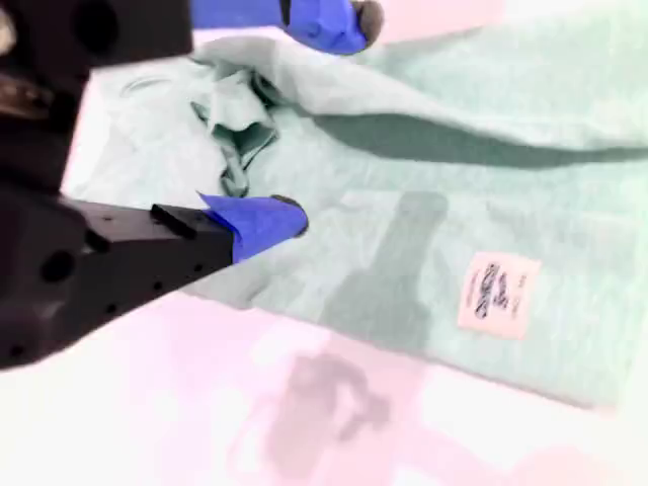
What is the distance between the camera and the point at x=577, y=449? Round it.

The depth is 0.10 meters.

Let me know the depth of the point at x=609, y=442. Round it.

0.10 meters from the camera.

